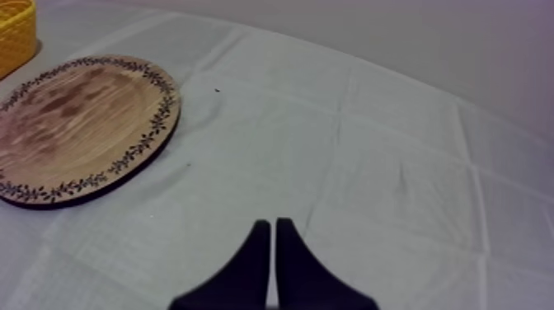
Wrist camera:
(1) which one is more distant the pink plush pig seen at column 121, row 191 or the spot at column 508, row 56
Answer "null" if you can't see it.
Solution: null
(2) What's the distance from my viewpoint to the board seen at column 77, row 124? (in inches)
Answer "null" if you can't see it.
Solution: 12.7
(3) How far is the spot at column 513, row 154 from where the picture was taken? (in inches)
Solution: 19.1
